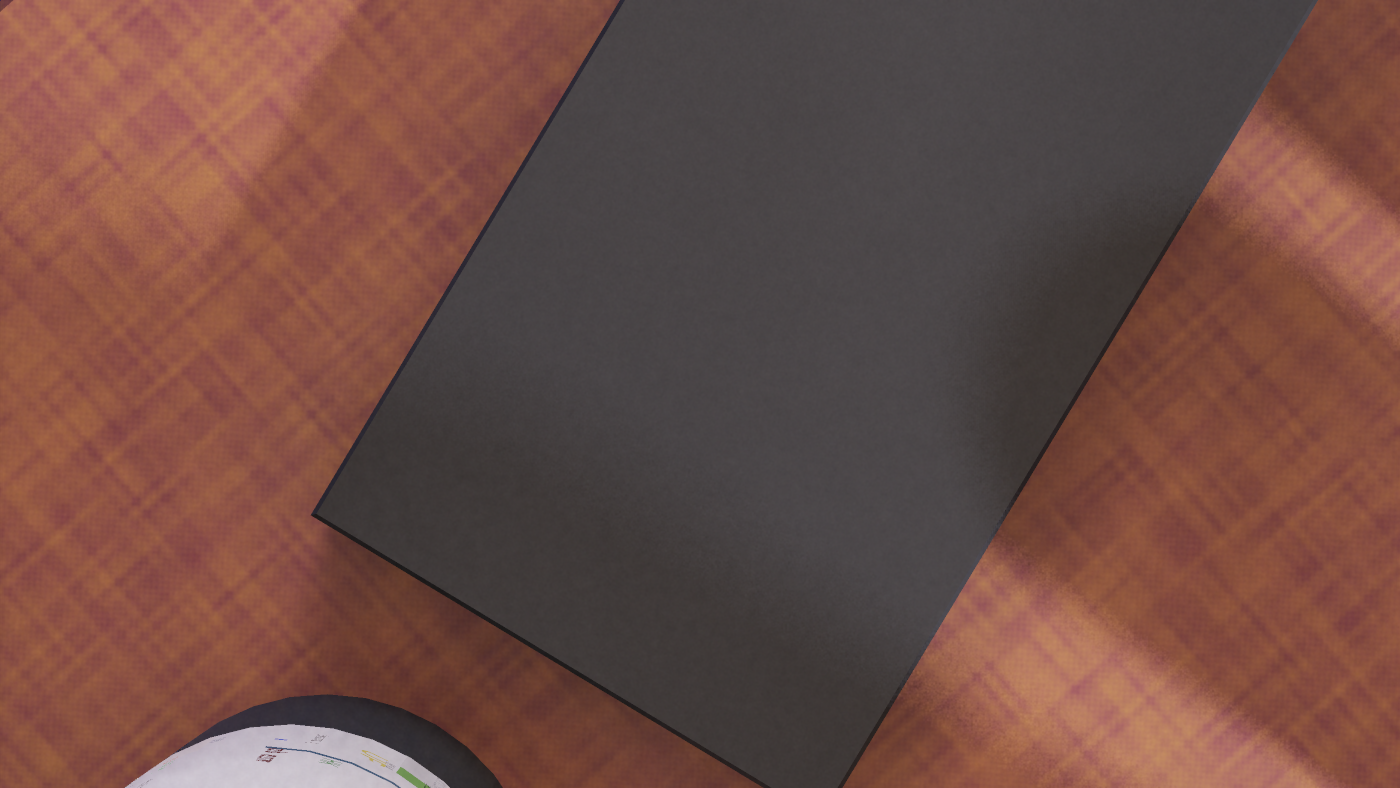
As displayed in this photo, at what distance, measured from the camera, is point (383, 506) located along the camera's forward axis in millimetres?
437

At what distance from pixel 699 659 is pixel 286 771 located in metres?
0.084

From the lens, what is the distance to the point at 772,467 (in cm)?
43.6

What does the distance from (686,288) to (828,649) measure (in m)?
0.064

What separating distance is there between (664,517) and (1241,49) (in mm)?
122

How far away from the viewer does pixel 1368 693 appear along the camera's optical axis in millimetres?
463

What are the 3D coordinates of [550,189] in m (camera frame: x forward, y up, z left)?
(0.436, 0.034, 0.025)

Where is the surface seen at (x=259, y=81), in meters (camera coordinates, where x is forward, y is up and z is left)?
(0.462, 0.054, 0.077)

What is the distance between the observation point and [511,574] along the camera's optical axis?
43.7 cm

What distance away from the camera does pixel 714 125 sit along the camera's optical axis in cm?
43.6

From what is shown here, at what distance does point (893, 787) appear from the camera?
0.463 meters

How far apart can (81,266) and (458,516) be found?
84 millimetres

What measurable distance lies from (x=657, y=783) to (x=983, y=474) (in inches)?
3.21

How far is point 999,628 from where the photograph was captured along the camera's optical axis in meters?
0.463

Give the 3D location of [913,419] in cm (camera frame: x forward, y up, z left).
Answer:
(43.6, -0.4, -3.5)

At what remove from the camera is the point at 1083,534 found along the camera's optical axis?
1.518ft

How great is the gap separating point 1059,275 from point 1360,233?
0.204 feet

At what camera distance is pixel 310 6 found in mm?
462
